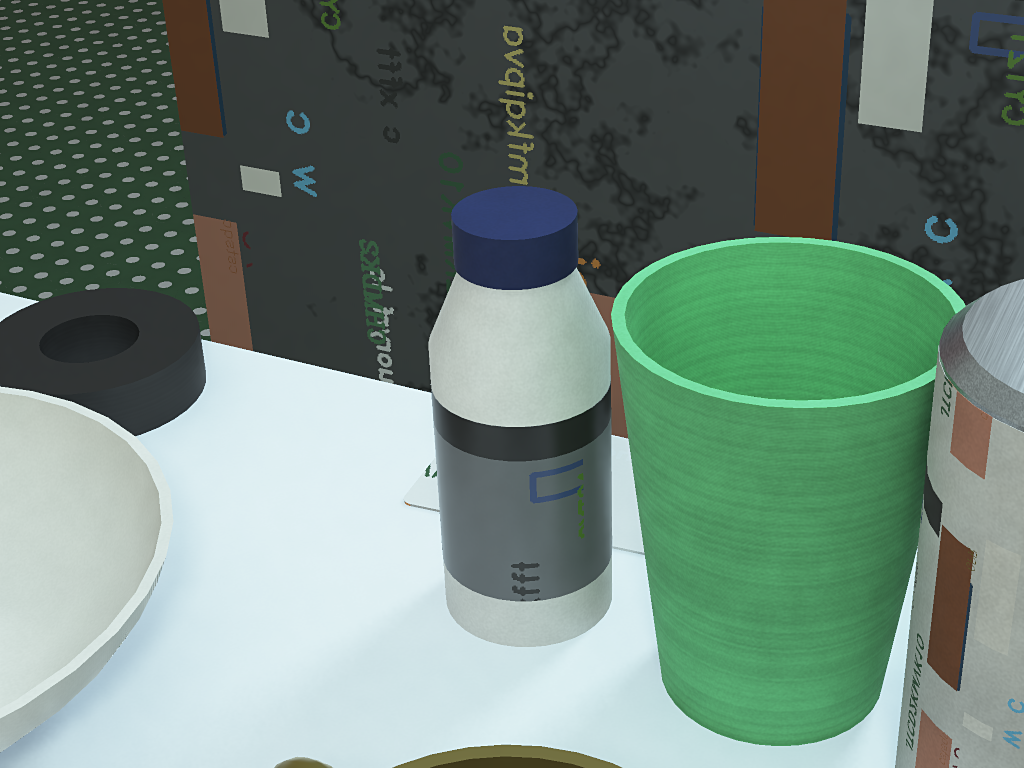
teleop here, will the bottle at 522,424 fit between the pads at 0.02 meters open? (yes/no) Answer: no
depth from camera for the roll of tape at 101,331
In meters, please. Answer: about 0.58 meters
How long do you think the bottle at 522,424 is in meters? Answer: about 0.12 meters
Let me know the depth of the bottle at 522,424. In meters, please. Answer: about 0.41 meters
